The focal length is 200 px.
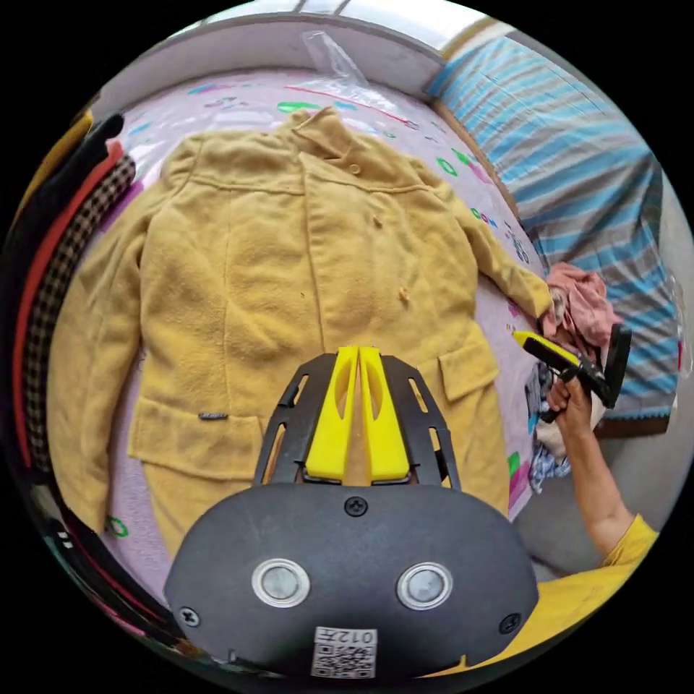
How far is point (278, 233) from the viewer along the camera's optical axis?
0.216 meters

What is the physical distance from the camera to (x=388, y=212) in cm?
27.5

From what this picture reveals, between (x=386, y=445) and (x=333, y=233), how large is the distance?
249 millimetres

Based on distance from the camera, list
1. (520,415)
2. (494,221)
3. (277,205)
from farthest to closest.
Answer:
(494,221)
(520,415)
(277,205)

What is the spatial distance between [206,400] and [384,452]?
0.167m

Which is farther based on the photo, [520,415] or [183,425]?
[520,415]

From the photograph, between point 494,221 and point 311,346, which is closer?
point 311,346

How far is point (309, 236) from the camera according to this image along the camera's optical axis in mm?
224

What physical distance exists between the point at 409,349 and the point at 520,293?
16.52 inches

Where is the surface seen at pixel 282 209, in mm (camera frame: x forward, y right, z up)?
(223, -88, 190)

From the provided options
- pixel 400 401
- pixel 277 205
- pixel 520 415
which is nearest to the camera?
pixel 400 401

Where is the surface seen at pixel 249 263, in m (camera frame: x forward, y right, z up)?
(0.198, -0.111, 0.099)

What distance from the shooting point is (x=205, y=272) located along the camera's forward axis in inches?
6.58

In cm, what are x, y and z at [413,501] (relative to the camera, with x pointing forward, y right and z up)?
(4.6, 1.8, -4.2)

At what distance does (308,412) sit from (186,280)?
0.182 metres

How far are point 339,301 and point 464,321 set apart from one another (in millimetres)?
200

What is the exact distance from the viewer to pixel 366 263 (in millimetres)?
241

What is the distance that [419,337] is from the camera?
257 mm

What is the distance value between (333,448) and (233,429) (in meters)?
0.141

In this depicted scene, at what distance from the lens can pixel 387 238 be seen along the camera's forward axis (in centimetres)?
26.4

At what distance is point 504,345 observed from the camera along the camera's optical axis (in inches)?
14.77

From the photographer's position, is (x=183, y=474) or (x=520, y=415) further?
(x=520, y=415)

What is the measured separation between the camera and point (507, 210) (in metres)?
0.586
